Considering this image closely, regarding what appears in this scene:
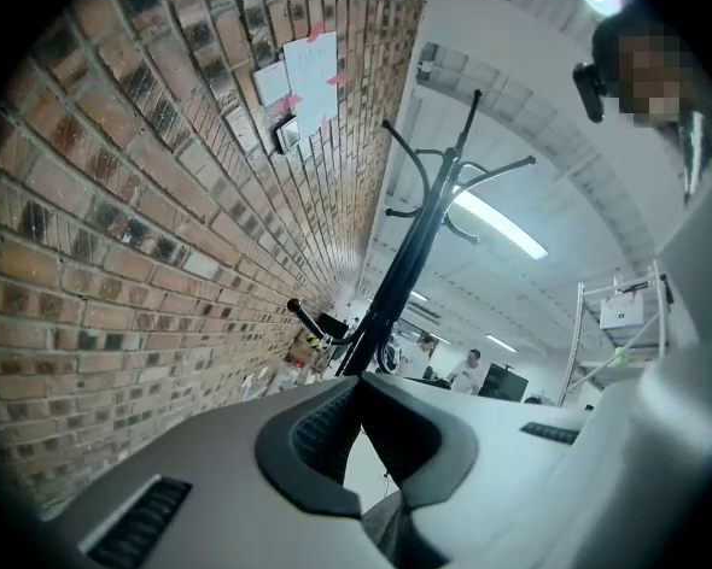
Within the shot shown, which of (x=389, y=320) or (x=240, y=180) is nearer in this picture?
(x=389, y=320)

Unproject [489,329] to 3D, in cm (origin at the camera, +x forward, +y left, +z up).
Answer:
(396.4, -340.1, -113.3)

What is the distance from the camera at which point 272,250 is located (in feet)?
2.145

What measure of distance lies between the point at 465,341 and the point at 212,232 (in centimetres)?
539.3

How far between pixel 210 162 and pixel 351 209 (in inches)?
41.42

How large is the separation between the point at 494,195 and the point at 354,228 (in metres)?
1.445

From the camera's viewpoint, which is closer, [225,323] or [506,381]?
[225,323]

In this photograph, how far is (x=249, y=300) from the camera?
0.670m

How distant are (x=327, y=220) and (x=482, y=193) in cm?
162.4

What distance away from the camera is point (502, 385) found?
258.9cm

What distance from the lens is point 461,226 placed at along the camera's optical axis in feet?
6.746

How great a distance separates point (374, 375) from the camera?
101mm

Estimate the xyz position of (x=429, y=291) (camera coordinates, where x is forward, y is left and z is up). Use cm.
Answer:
(390.1, -162.9, -14.2)

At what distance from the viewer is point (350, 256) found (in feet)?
6.728

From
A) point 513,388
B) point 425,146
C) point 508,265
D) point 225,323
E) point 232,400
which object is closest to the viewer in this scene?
point 225,323

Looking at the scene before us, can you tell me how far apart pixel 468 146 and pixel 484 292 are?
2.592 m

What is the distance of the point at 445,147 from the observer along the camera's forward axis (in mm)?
1337

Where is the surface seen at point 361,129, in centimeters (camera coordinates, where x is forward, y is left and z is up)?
(72.4, -2.7, 74.3)

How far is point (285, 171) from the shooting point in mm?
492

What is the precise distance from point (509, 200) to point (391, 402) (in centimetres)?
218.7

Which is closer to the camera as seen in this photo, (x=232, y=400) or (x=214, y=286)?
(x=214, y=286)

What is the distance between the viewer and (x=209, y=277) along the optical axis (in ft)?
1.404

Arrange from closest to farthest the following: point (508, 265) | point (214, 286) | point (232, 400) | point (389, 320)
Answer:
point (389, 320)
point (214, 286)
point (232, 400)
point (508, 265)
